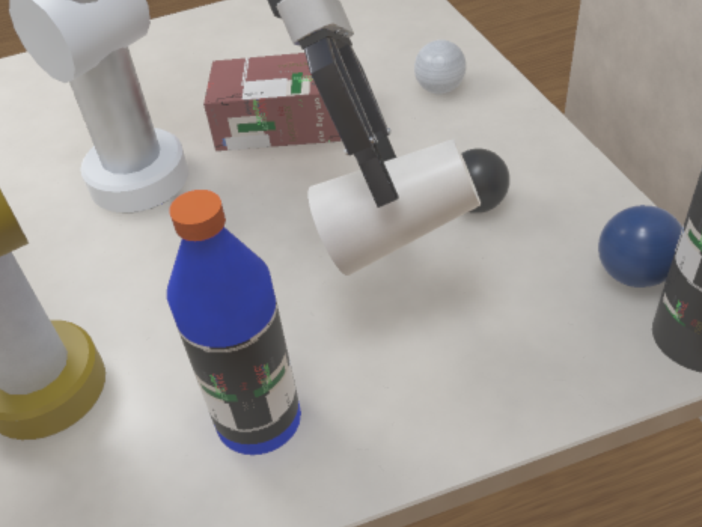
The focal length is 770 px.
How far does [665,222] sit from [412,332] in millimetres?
214

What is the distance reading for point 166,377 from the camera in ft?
2.046

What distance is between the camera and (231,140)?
0.828 meters

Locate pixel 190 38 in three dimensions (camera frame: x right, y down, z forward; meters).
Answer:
(-0.211, -0.294, 1.019)

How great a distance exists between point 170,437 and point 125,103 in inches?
12.65

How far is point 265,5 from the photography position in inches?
41.94

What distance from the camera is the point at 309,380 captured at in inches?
24.03

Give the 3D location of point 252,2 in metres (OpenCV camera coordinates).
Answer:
(-0.136, -0.358, 1.075)

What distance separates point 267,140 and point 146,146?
0.132m

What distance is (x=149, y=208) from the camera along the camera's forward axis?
773mm

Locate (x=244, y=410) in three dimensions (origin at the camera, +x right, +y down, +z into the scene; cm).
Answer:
(-7.3, 10.1, 52.4)

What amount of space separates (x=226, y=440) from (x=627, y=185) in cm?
44.5

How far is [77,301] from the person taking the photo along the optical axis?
69.3 cm

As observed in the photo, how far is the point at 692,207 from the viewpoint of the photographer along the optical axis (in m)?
0.528

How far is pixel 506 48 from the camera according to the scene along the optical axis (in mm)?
2227

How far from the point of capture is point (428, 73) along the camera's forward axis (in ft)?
2.766
